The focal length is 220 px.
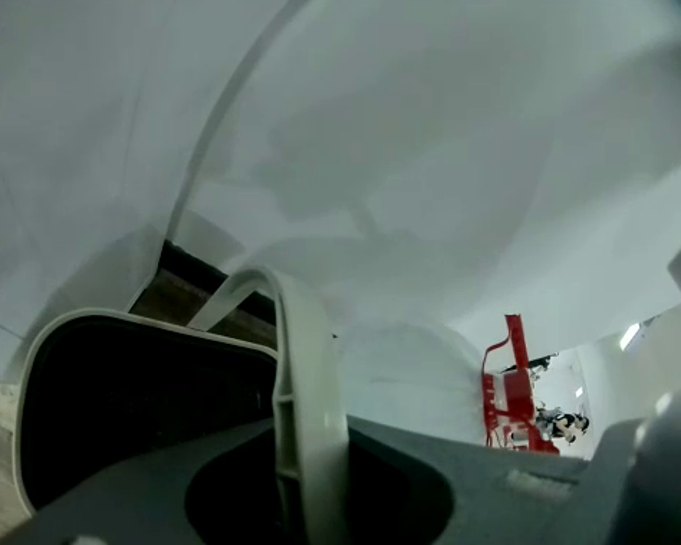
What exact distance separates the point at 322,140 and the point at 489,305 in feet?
1.360

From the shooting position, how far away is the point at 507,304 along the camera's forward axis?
0.390m

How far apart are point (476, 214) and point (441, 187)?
6.4cm

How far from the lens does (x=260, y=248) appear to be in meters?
0.336

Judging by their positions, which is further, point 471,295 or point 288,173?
point 471,295

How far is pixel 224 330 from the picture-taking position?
0.434 metres

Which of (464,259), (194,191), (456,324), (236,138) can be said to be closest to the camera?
(236,138)

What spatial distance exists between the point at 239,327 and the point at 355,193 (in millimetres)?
390

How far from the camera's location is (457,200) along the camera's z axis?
0.846 feet

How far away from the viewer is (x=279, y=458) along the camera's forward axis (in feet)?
0.215

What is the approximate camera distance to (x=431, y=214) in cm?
27.7

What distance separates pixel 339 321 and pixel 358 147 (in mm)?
357

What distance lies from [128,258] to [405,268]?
0.395m

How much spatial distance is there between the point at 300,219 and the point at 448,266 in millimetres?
238

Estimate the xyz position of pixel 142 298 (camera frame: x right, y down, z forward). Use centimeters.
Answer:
(-39.3, 3.9, 32.8)

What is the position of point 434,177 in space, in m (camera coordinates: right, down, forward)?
(0.109, -0.110, 0.241)

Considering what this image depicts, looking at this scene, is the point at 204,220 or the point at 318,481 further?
the point at 204,220

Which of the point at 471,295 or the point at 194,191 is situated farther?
the point at 471,295

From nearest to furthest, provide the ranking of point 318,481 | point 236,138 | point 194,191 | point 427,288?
1. point 318,481
2. point 236,138
3. point 194,191
4. point 427,288

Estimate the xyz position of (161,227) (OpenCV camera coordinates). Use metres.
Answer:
(-0.249, -0.073, 0.248)

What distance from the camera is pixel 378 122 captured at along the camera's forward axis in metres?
0.205

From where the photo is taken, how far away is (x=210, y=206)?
280 mm

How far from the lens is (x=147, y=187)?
153 millimetres
